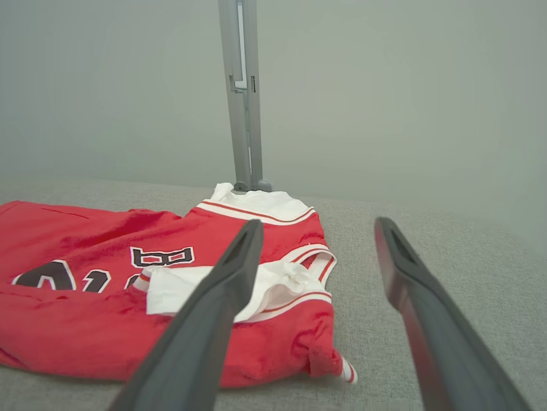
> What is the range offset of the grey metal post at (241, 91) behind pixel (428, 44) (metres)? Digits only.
0.136
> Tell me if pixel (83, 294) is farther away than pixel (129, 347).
Yes.
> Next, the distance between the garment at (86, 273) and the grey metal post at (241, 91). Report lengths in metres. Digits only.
0.525
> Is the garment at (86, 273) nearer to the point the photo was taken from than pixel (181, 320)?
No.
